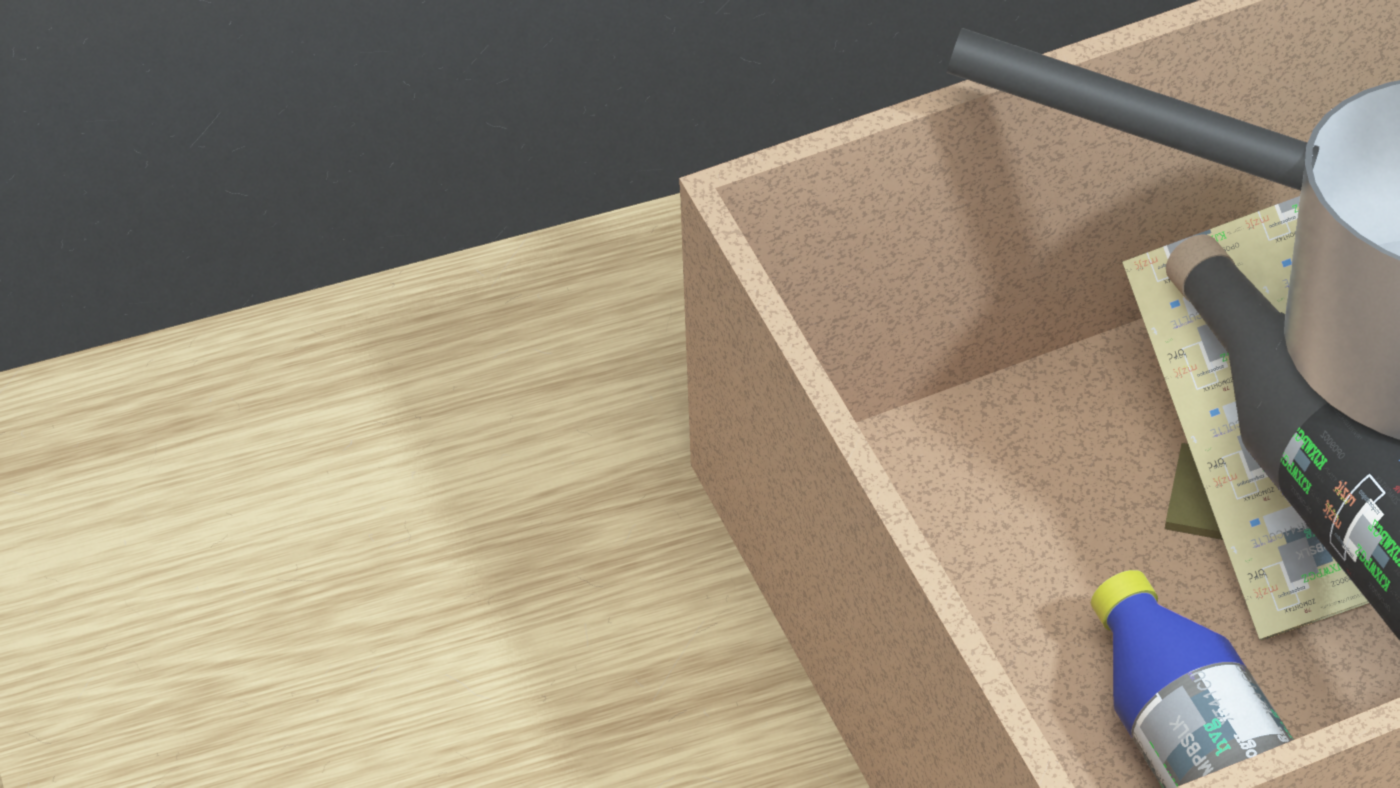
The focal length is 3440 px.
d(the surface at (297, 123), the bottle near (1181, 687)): 2.3 feet.
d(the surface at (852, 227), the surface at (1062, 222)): 0.4 feet.
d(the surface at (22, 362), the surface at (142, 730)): 1.6 feet.
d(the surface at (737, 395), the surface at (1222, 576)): 0.9 feet.
